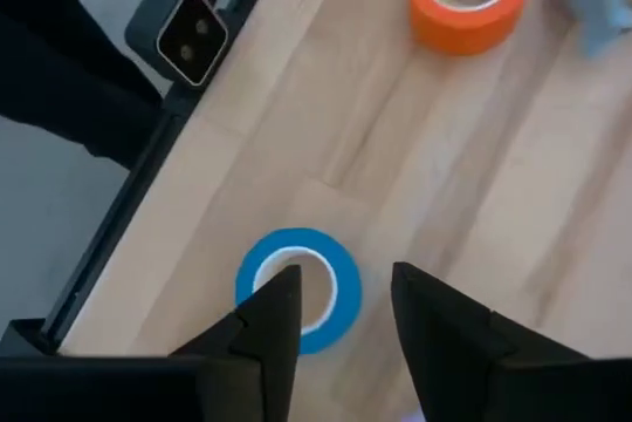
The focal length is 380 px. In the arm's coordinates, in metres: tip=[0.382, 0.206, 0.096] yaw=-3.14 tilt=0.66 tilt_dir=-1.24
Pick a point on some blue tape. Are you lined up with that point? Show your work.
Blue tape: pixel (286, 244)
Spot straight below the gripper: (372, 292)
Error right in the image ≈ -0.040 m
Error up in the image ≈ 0.024 m
Image right, in the arm's axes = (cos(yaw), sin(yaw)) = (cos(-3.14), sin(-3.14)) = (-1.000, -0.002)
Image up, in the arm's axes = (-sin(yaw), cos(yaw)) = (0.002, -1.000)
Move = error right × image right + error up × image up = -0.040 × (-1.000, -0.002) + 0.024 × (0.002, -1.000) = (0.040, -0.024) m
Goal = tip + move = (0.382, 0.206) + (0.040, -0.024) = (0.422, 0.182) m
Length of the move = √(0.040² + (-0.024)²) = 0.047 m
Lined up (within 0.02 m)? 0.047 ≥ 0.02, so no
